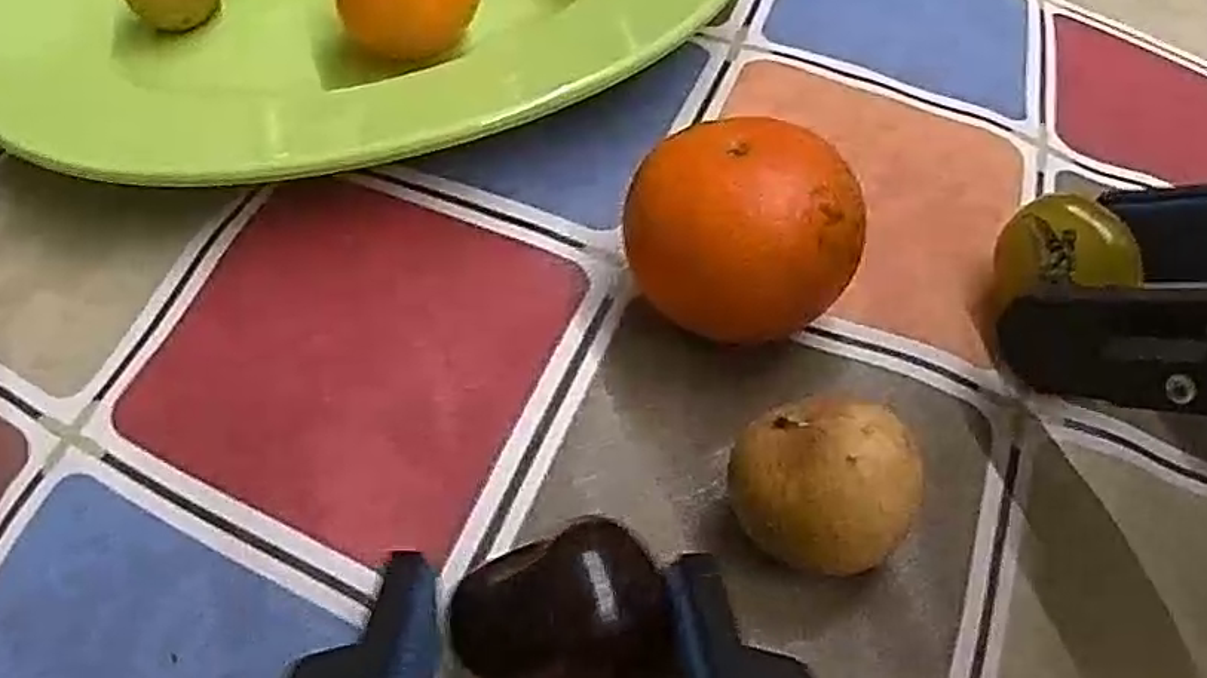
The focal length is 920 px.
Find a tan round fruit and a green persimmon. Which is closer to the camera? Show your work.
Tan round fruit: at (826, 482), depth: about 11.6 cm
Green persimmon: at (1063, 248), depth: about 13.9 cm
Comparison: 11.6 < 13.9
Answer: tan round fruit
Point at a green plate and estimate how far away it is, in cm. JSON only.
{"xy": [262, 112], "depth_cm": 17.3}
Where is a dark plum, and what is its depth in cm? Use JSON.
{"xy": [557, 629], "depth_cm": 10.8}
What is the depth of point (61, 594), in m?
0.13
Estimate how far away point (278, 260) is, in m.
0.17
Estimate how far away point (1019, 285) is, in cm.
14.5
